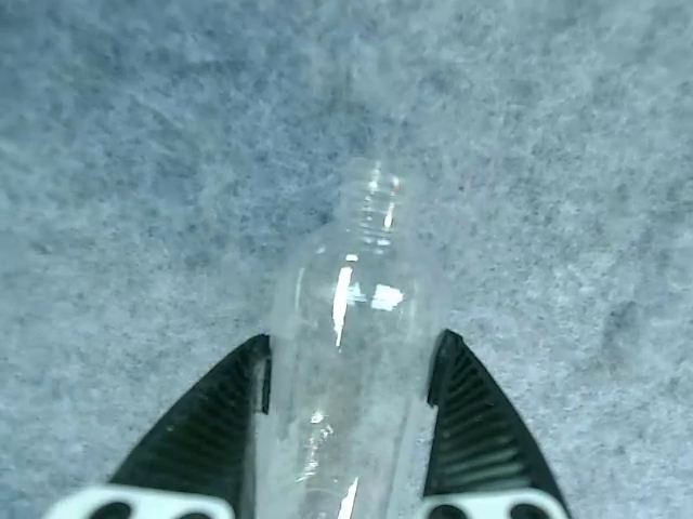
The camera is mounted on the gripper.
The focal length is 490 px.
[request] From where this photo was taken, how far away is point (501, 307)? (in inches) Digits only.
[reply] 6
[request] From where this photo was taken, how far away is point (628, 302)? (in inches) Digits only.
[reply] 6
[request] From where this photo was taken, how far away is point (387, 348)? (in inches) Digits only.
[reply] 5
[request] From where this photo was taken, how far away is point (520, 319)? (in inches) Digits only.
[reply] 6
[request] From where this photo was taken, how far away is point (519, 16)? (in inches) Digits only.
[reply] 5
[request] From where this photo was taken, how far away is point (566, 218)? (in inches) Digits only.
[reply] 5
